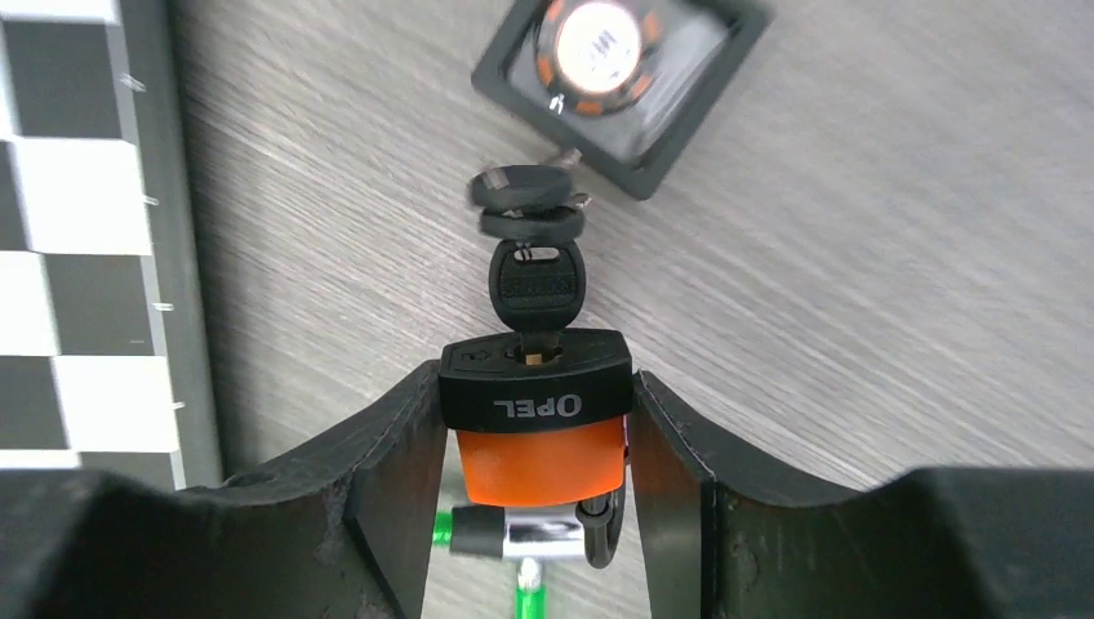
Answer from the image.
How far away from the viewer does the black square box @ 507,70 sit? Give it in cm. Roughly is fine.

18 centimeters

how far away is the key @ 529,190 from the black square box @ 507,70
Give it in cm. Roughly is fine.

7 centimeters

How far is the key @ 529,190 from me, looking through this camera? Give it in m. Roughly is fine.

0.13 meters

